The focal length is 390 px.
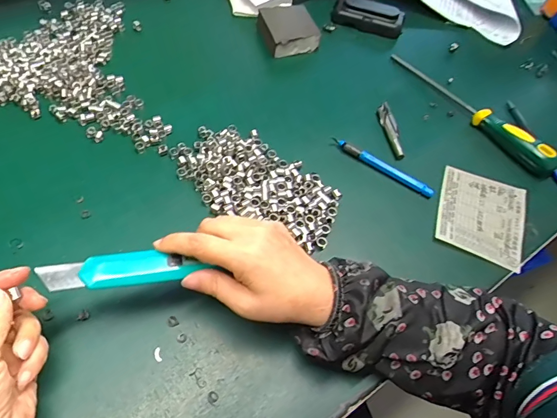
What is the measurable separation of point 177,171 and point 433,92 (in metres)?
0.37

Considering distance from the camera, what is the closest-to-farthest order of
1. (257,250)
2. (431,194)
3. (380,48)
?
(257,250) < (431,194) < (380,48)

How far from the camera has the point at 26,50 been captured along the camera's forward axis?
47.2 cm

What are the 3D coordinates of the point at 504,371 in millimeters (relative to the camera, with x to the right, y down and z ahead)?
(166, 120, 301)

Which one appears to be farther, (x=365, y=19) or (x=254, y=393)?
(x=365, y=19)

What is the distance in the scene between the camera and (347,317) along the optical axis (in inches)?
11.26

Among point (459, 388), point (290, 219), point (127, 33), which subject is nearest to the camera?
point (459, 388)

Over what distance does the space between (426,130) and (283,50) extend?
0.730 feet

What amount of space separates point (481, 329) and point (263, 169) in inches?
9.70

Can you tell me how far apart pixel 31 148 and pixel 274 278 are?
1.029ft

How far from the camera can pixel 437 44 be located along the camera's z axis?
0.65 meters

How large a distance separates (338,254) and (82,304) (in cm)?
31.4

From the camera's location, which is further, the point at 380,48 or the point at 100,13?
the point at 380,48

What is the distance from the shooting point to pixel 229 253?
272 millimetres

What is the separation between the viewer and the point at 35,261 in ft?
1.12

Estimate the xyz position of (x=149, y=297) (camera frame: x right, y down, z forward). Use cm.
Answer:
(-11.6, 7.9, 33.8)

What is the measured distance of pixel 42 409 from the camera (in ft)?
0.92

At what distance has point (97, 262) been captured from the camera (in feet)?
0.90

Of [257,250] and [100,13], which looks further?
[100,13]

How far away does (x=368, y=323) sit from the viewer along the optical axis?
0.939 ft

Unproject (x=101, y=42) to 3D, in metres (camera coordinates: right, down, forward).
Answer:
(-0.236, -0.221, 0.498)

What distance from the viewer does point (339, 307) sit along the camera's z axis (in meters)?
0.29

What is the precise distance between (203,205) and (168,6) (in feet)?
1.20
